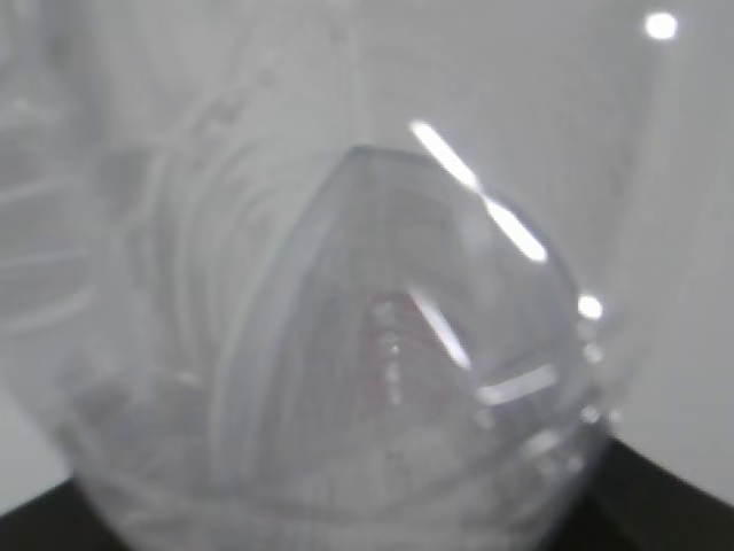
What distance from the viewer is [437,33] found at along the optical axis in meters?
0.367

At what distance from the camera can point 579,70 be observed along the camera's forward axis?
1.163 feet

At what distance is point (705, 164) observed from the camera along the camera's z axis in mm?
332

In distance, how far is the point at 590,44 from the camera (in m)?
0.357

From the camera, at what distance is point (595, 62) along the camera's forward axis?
35.5 cm

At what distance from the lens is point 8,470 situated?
0.298 meters

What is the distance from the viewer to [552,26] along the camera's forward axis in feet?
1.175

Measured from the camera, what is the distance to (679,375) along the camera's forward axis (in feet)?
0.929

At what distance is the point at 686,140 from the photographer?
1.121 ft
